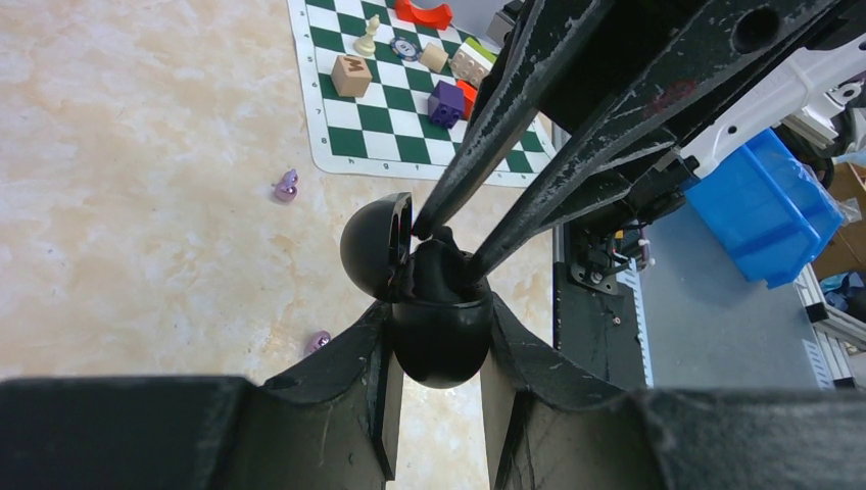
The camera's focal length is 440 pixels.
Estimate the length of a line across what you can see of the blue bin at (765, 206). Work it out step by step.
Physical span ≈ 18.3 cm
Opposite edges: (724, 248), (812, 176)
Span in pixels = √((812 − 724)² + (248 − 176)²) = 114 px
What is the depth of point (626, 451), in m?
0.04
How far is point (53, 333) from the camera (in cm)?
26.7
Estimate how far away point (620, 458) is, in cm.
4.3
